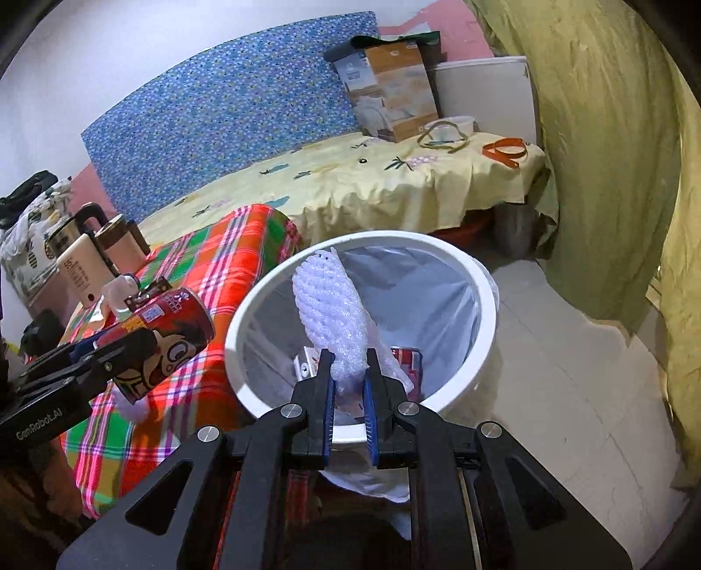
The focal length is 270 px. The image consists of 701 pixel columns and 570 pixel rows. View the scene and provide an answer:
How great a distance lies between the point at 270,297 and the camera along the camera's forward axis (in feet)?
0.97

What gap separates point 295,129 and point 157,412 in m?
1.57

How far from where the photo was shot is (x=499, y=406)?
0.57 metres

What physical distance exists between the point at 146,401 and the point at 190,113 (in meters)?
1.59

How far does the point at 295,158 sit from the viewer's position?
1.28 meters

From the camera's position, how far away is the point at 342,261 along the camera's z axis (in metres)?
0.33

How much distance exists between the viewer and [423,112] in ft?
3.54

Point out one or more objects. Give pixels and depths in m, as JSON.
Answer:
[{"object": "white bin", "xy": [478, 281], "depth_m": 0.210}]

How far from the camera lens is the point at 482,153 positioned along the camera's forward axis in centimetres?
68.7

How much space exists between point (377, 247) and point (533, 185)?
0.82m

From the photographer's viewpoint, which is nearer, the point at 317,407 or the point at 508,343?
the point at 317,407

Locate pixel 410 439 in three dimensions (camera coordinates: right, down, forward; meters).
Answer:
(0.020, 0.044, 0.070)

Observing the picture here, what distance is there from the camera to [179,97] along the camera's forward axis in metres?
1.03

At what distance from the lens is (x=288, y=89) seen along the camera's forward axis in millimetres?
1195

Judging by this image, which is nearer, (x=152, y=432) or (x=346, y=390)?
(x=346, y=390)

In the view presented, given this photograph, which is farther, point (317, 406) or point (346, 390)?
point (346, 390)

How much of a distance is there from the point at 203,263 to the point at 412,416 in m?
0.41

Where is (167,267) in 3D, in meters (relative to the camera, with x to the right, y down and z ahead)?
(-0.336, -0.044, 0.438)
